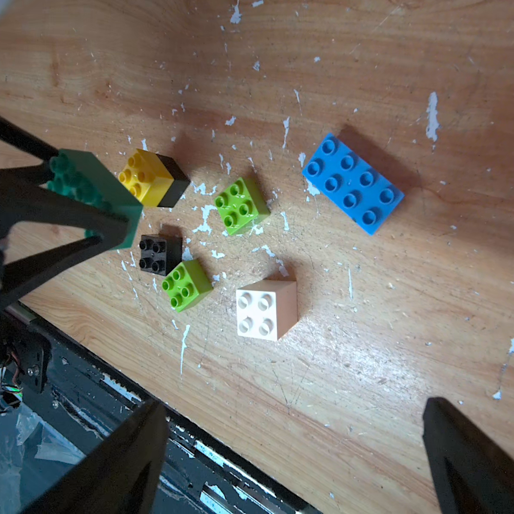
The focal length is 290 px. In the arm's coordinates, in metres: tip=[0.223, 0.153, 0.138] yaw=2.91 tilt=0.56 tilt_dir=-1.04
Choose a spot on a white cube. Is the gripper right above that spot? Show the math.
White cube: at (267, 300)
Where the gripper would land: (364, 314)
Error right in the picture ≈ -0.058 m
Error up in the picture ≈ 0.012 m
Picture right, in the arm's axes = (cos(yaw), sin(yaw)) = (cos(2.91), sin(2.91)) = (-0.973, 0.230)
Picture up, in the arm's axes = (-sin(yaw), cos(yaw)) = (-0.230, -0.973)
Move = error right × picture right + error up × picture up = -0.058 × (-0.973, 0.230) + 0.012 × (-0.230, -0.973) = (0.054, -0.025) m
Target = tip + move = (0.223, 0.153) + (0.054, -0.025) = (0.277, 0.128) m
Distance to move = √(0.054² + (-0.025)²) = 0.060 m
Lined up (within 0.02 m)? 0.060 ≥ 0.02, so no
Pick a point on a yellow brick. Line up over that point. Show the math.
Yellow brick: at (147, 179)
Where the gripper would land: (364, 314)
Error right in the picture ≈ -0.169 m
Error up in the picture ≈ 0.094 m
Picture right, in the arm's axes = (cos(yaw), sin(yaw)) = (cos(2.91), sin(2.91)) = (-0.973, 0.230)
Picture up, in the arm's axes = (-sin(yaw), cos(yaw)) = (-0.230, -0.973)
Move = error right × picture right + error up × picture up = -0.169 × (-0.973, 0.230) + 0.094 × (-0.230, -0.973) = (0.143, -0.130) m
Target = tip + move = (0.223, 0.153) + (0.143, -0.130) = (0.366, 0.023) m
Distance to move = √(0.143² + (-0.130)²) = 0.193 m
Lined up already (within 0.02 m)? 0.193 ≥ 0.02, so no
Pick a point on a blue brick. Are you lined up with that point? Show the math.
Blue brick: at (344, 177)
Where the gripper would land: (364, 314)
Error right in the picture ≈ -0.012 m
Error up in the picture ≈ 0.089 m
Picture right, in the arm's axes = (cos(yaw), sin(yaw)) = (cos(2.91), sin(2.91)) = (-0.973, 0.230)
Picture up, in the arm's axes = (-sin(yaw), cos(yaw)) = (-0.230, -0.973)
Move = error right × picture right + error up × picture up = -0.012 × (-0.973, 0.230) + 0.089 × (-0.230, -0.973) = (-0.009, -0.089) m
Target = tip + move = (0.223, 0.153) + (-0.009, -0.089) = (0.214, 0.064) m
Distance to move = √((-0.009)² + (-0.089)²) = 0.089 m
Lined up (within 0.02 m)? 0.089 ≥ 0.02, so no
